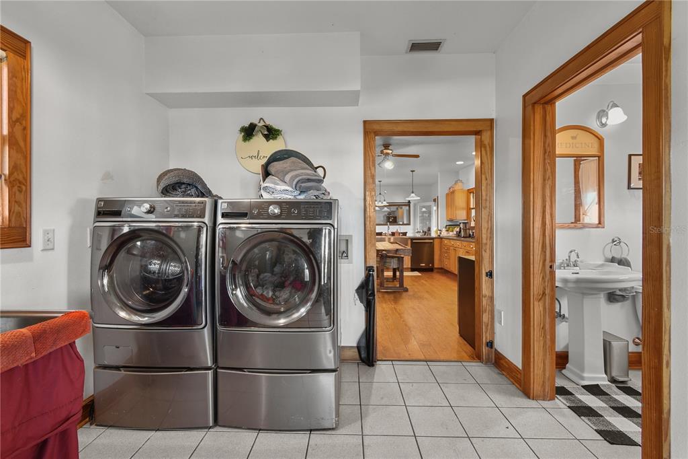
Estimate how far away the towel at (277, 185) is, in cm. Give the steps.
Edges: (260, 191), (299, 192)
Real size ≈ 26.8 cm
Size in the image = √((299 - 260)² + (192 - 191)²) = 39 px
Focal length ≈ 290 px
Distance = focal length · real size / size in the image = 290 · 26.8 / 39 = 199.3 cm
